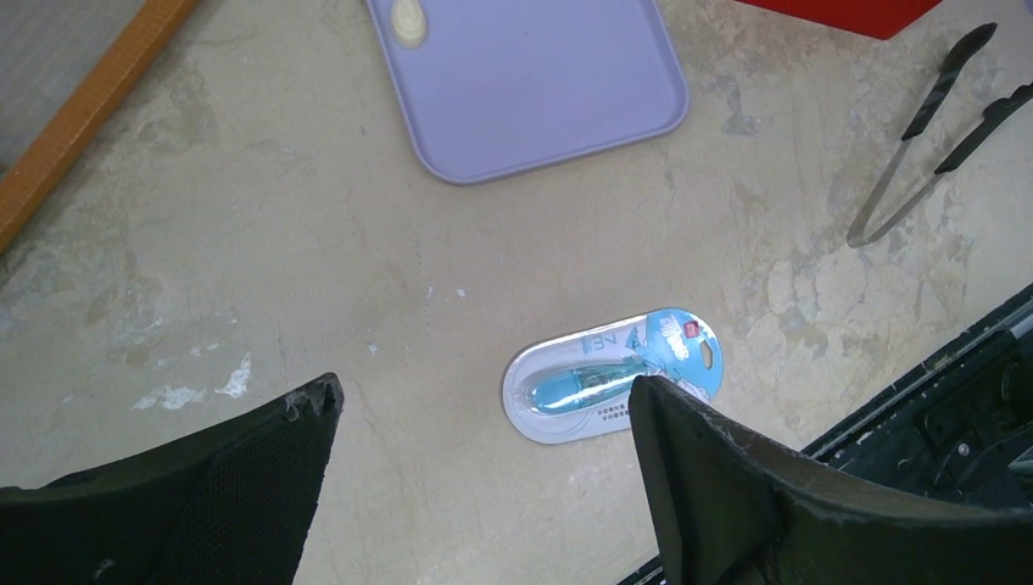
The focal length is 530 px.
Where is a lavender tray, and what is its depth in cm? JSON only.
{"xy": [540, 82], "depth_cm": 40.2}
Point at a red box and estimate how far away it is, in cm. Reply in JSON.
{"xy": [876, 24], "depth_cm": 45.5}
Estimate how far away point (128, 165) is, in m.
0.342
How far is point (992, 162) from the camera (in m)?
0.473
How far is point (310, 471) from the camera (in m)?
0.126
